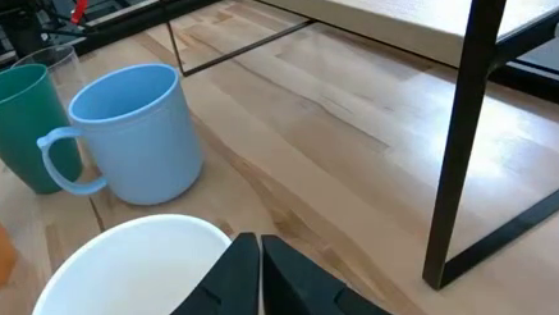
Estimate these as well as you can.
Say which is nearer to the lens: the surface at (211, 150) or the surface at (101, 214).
the surface at (101, 214)

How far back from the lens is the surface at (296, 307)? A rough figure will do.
8 centimetres

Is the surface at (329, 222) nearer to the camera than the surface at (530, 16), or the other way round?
the surface at (530, 16)

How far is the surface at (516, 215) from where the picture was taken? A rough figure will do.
28 centimetres

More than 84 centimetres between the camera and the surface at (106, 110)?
no

